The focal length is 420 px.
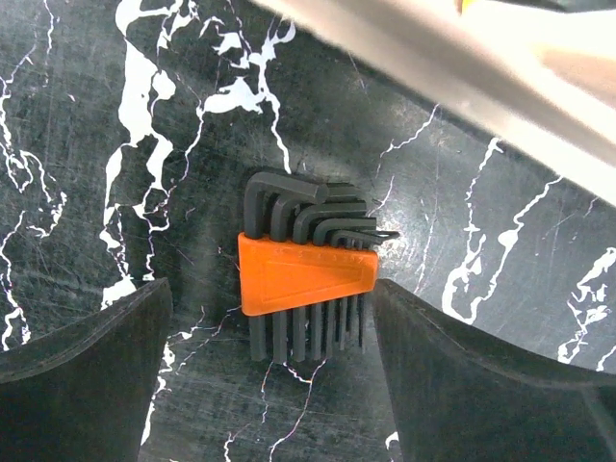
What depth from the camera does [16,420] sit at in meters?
0.058

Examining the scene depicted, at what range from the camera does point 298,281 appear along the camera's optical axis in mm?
152

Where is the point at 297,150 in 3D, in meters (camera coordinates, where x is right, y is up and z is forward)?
(-0.004, 0.028, 0.145)

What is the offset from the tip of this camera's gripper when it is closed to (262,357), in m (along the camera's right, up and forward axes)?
(0.001, -0.033, 0.021)

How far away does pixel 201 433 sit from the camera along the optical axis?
0.597ft

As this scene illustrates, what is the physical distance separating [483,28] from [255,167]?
0.082 metres

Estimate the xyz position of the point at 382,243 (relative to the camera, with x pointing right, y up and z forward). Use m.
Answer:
(0.027, -0.005, 0.158)

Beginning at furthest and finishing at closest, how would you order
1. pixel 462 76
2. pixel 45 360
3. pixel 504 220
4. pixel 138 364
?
pixel 504 220 > pixel 462 76 > pixel 138 364 > pixel 45 360

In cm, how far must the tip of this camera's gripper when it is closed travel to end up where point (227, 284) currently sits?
1.6

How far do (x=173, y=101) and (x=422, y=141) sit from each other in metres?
0.085

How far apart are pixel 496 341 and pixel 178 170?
109 millimetres

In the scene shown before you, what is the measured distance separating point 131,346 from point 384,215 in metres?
0.096

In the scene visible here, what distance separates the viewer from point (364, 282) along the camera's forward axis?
0.156 metres

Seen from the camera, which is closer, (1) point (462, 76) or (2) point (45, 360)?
(2) point (45, 360)

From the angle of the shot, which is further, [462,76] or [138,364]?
[462,76]

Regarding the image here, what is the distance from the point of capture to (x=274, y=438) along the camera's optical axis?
0.609 ft

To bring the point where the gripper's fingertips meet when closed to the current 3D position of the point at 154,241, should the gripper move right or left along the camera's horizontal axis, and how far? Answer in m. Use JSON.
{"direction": "left", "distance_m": 0.038}

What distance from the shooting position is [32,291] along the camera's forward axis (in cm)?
15.3

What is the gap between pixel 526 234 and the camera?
0.162 meters

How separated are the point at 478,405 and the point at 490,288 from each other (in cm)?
10.4

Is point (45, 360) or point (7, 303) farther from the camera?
point (7, 303)

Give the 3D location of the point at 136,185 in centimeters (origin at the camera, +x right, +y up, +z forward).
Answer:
(-6.1, 1.6, 14.4)

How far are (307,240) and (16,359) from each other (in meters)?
0.096

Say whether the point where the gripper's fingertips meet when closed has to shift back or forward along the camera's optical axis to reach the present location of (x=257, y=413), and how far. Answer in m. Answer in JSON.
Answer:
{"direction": "forward", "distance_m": 0.033}

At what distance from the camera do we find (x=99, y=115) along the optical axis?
13.5 cm

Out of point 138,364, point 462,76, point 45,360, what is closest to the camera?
point 45,360

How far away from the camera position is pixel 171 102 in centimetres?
13.6
